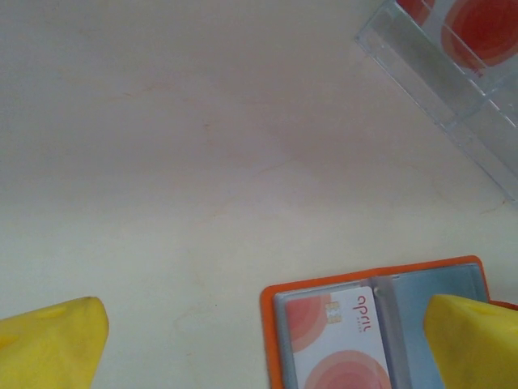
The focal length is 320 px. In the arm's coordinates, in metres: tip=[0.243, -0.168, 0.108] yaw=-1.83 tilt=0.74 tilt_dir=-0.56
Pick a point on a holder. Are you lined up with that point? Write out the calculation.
Holder: at (267, 325)
Where the gripper would land if lowered straight down: (223, 294)
Offset right in the image: about 0.026 m
Offset up in the image: about -0.018 m
Image right, in the arm's axes = (cos(yaw), sin(yaw)) = (cos(-1.83), sin(-1.83)) = (-0.256, -0.967)
Image up, in the arm's axes = (-sin(yaw), cos(yaw)) = (0.967, -0.256)
Move = offset right * image right + offset up * image up = 0.026 * (-0.256, -0.967) + (-0.018) * (0.967, -0.256) = (-0.024, -0.021) m
Target = tip + move = (0.243, -0.168) + (-0.024, -0.021) = (0.219, -0.189) m
Distance to move = sqrt((-0.024)^2 + (-0.021)^2) = 0.032 m
Lined up (within 0.02 m)? 0.032 >= 0.02, so no
